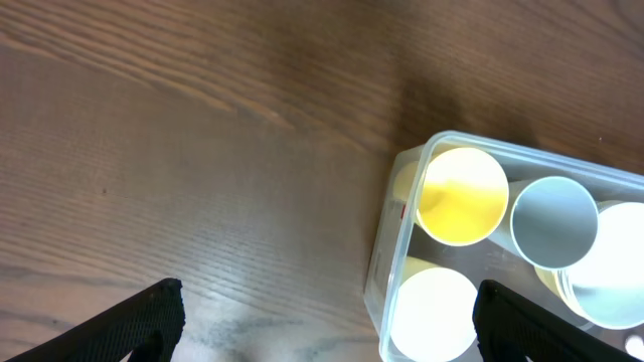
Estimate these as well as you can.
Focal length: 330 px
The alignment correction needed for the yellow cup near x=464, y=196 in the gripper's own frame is 12.9 centimetres to the right and 7.2 centimetres down.
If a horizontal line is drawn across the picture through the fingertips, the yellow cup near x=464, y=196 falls above it.
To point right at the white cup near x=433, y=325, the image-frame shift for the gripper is down.
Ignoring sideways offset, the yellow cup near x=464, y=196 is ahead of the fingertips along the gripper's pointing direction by 19.3 centimetres.
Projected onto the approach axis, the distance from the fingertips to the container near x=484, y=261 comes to 20.8 centimetres.
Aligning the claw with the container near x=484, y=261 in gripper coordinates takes 17.3 centimetres to the right and 16.1 centimetres down.
